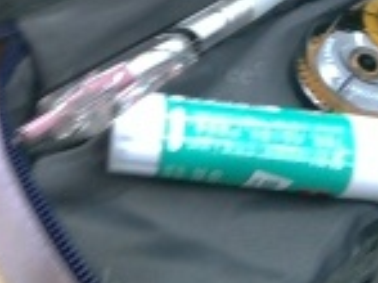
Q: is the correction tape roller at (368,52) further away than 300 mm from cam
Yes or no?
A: no
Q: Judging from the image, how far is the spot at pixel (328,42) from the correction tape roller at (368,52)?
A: roughly 15 mm
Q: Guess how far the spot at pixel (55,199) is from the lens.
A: roughly 164 mm
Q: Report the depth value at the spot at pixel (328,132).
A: roughly 169 mm
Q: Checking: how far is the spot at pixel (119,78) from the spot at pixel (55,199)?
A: roughly 41 mm
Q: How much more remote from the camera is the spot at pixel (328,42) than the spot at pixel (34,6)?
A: roughly 43 mm
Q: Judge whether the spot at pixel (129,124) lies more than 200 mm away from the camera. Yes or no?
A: no
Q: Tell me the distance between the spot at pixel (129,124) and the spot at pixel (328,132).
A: roughly 59 mm
